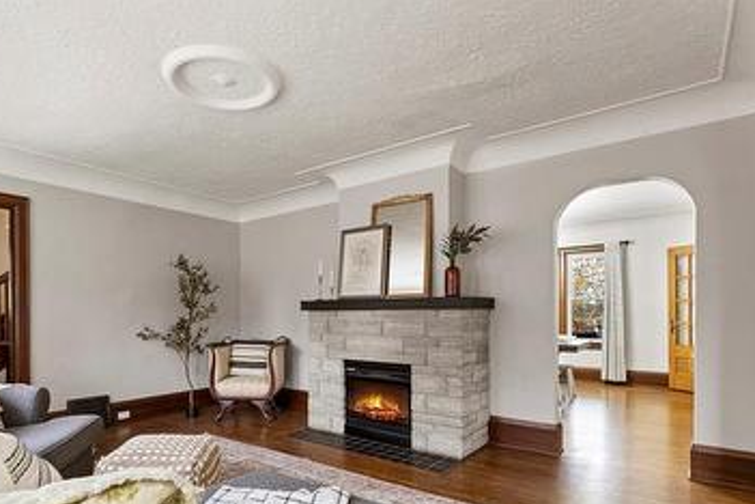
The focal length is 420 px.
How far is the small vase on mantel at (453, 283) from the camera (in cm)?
318.4
